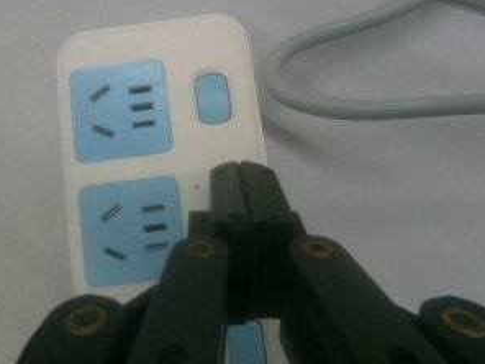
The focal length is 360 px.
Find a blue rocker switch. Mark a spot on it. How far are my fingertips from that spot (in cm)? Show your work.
Where the fingertips would meet: at (235, 188), depth: about 11.2 cm
Blue rocker switch: at (213, 95), depth: about 12.5 cm
Forward = object depth - fingertip depth = 12.5 - 11.2 = 1.3 cm
Right of the fingertips: about -0.7 cm
Down from the fingertips: about -3.1 cm
Straight-line distance = sqrt(forward^2 + right^2 + down^2) = sqrt(1.3^2 + (-0.7)^2 + (-3.1)^2) = 3.4 cm
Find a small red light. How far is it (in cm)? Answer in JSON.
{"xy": [197, 187], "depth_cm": 12.2}
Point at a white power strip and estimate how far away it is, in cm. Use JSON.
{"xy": [131, 94], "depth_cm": 12.5}
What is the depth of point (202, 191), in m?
0.12
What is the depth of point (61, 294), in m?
0.15
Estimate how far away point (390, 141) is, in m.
0.15
